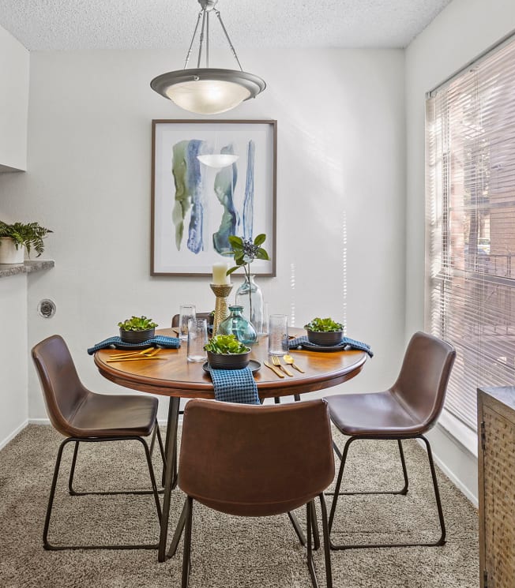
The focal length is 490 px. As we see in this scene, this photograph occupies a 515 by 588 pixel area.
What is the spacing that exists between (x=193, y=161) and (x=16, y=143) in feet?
3.77

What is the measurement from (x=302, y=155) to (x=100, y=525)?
2526mm

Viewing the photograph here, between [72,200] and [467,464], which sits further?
[72,200]

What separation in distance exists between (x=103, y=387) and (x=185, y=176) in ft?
5.16

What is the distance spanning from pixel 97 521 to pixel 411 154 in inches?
111

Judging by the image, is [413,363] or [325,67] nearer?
[413,363]

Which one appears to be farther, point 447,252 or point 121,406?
point 447,252

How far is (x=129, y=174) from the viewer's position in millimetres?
3379

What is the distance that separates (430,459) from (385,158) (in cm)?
211

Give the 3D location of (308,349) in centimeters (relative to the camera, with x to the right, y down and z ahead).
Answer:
(23, 25, 219)

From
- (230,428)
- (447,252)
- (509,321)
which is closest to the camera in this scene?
(230,428)

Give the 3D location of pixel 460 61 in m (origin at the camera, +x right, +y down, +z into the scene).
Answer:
(1.05, -1.20, 2.58)

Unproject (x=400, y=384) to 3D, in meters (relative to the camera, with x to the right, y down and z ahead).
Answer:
(0.70, 0.44, 2.42)

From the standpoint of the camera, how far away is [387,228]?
3.42m

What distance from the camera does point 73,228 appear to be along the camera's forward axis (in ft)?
11.1

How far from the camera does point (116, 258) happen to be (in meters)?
3.41

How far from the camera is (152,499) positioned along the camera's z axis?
2374 millimetres

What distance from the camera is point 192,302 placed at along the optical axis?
3448 millimetres

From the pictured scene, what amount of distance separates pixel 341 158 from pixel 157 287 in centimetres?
155

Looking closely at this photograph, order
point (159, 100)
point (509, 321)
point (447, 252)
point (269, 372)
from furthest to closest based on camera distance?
point (159, 100) → point (447, 252) → point (509, 321) → point (269, 372)

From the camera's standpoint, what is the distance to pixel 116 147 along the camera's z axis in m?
3.37

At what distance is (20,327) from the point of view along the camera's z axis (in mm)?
3327

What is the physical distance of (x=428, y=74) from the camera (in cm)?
300
